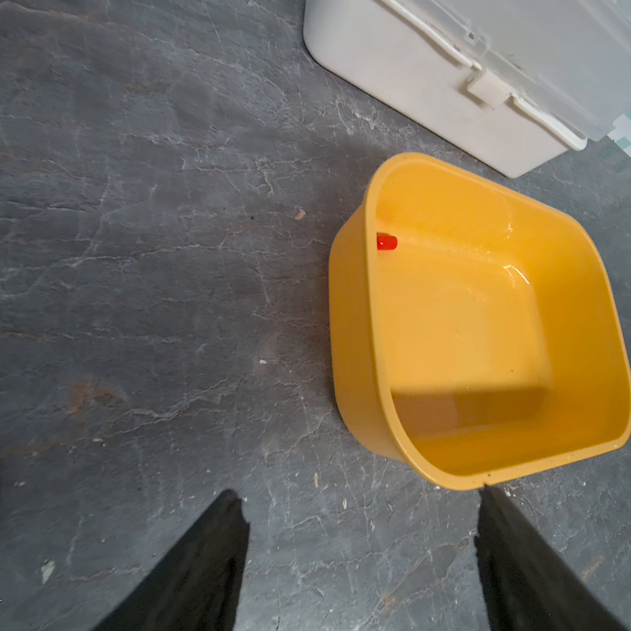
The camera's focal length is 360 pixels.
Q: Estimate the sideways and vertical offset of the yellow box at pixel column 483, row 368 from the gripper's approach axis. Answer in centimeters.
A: 10.1 right; 7.6 down
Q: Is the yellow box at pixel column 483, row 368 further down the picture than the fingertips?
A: no
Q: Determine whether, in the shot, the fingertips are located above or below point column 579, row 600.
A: above
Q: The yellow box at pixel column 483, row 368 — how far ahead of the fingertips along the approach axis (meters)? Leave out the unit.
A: 0.167
